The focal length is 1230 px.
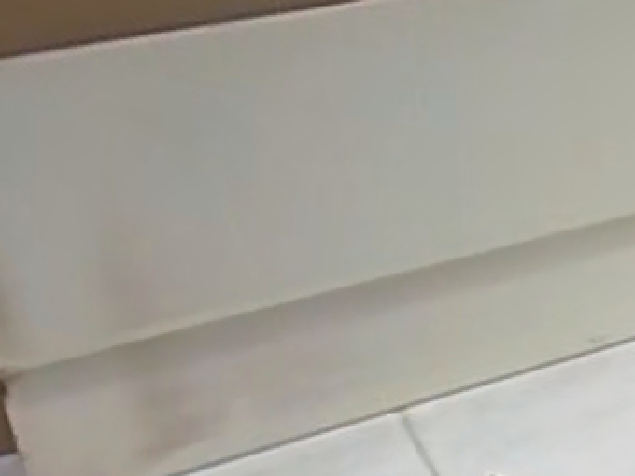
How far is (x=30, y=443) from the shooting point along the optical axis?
2.644 ft

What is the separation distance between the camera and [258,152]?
0.82 meters

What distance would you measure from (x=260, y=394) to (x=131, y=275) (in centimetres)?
12.3

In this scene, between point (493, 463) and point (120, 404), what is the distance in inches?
9.79

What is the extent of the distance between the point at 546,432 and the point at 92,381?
30.4cm

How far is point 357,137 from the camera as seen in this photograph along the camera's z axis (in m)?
0.84

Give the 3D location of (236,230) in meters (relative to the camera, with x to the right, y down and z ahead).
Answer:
(-0.053, -0.004, 0.825)

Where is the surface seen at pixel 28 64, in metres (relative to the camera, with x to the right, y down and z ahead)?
(-0.170, -0.102, 0.768)

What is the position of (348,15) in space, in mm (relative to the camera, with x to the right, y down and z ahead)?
(21, -141, 803)

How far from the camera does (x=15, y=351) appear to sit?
78.2 cm

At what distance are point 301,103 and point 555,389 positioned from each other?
0.27 m

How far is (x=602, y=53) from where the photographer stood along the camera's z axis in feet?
2.87

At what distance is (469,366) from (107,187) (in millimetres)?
286

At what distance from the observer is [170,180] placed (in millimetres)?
810

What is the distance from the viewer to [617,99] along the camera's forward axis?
89.6 centimetres

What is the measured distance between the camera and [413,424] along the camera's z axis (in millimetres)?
863

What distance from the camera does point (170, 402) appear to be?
2.721ft
